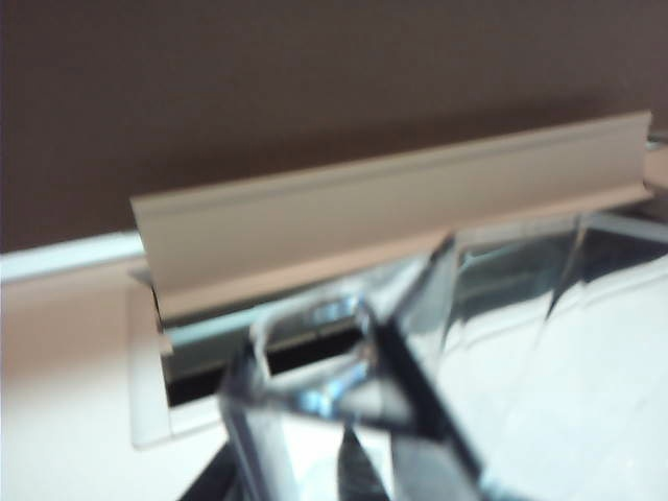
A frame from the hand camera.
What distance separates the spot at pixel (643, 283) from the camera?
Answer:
26.1 centimeters
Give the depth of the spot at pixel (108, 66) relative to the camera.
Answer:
23.6 centimeters
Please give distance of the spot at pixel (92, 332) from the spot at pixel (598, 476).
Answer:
22.7 centimeters
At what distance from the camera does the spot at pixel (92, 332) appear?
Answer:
23.6 centimeters
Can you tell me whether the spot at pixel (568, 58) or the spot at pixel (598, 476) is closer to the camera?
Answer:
the spot at pixel (598, 476)
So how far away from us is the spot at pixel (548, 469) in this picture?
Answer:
16.3 centimeters
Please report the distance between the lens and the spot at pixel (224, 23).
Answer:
24.5 centimeters
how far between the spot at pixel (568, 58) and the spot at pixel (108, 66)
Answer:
29.8 centimeters
